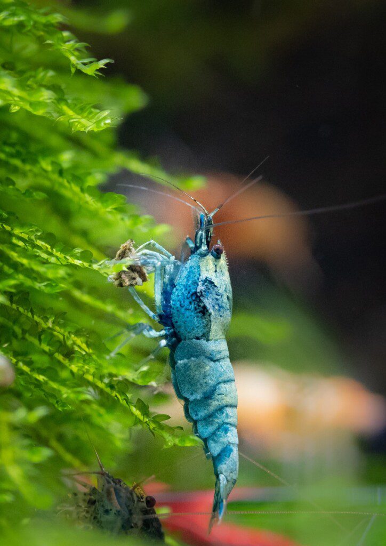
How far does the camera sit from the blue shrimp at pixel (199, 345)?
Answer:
2.0 inches
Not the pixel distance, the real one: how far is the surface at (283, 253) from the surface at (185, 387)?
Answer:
0.7 inches
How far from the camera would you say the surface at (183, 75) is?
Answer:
2.2 inches
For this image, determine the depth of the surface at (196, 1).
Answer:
2.2 inches
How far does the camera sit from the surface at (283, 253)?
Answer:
2.4 inches
